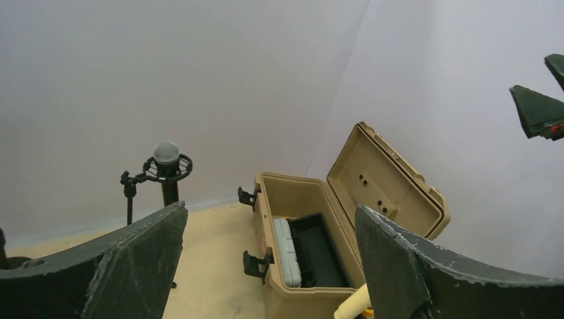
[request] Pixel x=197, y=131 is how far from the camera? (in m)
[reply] 0.830 m, roughly.
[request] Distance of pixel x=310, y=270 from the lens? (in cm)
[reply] I'd say 74.5 cm.
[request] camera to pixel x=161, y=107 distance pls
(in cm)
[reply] It's about 73.3 cm away.
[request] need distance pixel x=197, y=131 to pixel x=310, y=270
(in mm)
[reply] Straight line: 499 mm.
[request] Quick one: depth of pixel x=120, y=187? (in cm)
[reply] 77.7 cm or so.
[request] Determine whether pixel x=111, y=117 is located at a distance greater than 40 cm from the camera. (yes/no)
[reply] yes
